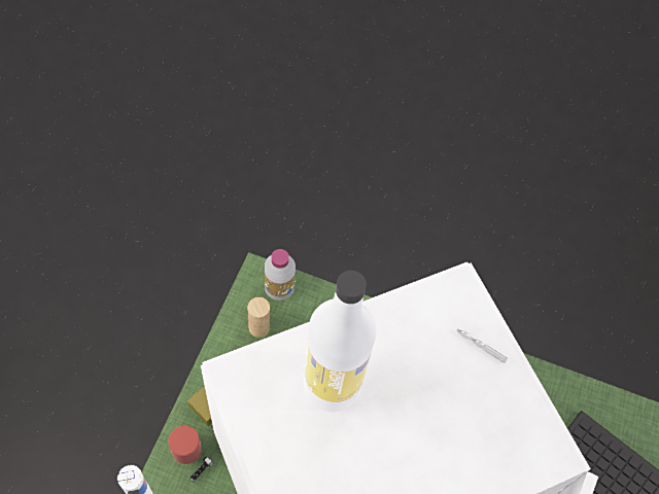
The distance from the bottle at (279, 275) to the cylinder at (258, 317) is 8 centimeters.
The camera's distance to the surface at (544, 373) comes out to 148 centimeters.
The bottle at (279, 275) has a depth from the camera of 144 centimeters.
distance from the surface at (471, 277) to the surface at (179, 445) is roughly 52 centimeters
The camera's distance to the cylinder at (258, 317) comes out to 140 centimeters.
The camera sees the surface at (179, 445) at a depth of 132 centimeters.
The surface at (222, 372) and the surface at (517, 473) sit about 40 centimeters from each other.
